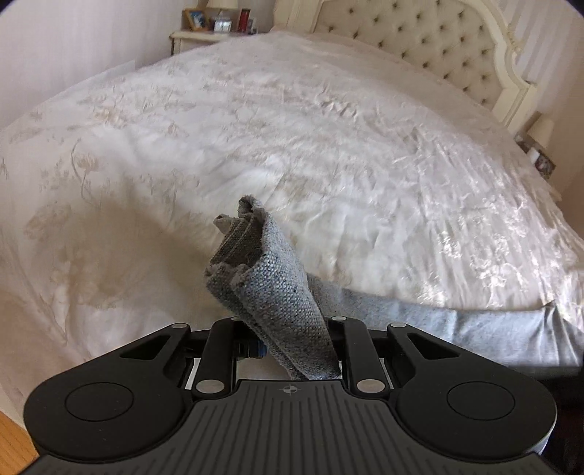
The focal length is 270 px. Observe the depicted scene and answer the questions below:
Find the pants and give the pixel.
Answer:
(277, 291)

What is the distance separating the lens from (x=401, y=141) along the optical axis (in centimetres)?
54.6

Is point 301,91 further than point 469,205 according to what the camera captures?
Yes

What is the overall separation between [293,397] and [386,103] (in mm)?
848

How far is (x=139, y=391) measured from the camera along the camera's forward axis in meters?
0.06

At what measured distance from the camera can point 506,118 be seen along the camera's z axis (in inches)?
55.08

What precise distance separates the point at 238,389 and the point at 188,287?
17.6cm

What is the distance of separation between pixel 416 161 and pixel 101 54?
1.29 m

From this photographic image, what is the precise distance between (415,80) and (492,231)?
43.13 inches

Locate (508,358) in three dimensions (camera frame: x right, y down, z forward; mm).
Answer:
(287, 147, 253)

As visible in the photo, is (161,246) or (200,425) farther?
(161,246)

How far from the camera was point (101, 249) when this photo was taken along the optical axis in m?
0.21

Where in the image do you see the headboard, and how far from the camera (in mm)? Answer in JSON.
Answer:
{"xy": [420, 40], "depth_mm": 1272}

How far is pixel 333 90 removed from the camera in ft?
2.12

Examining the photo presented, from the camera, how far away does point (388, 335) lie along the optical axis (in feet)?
0.31

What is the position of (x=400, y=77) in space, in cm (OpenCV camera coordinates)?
(52.8, -79.9, 105.0)

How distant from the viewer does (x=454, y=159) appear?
1.944 ft

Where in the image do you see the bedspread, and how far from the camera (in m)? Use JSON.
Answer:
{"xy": [292, 127], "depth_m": 0.444}

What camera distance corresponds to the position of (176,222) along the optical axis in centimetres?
26.2

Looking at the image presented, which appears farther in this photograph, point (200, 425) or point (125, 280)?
point (125, 280)
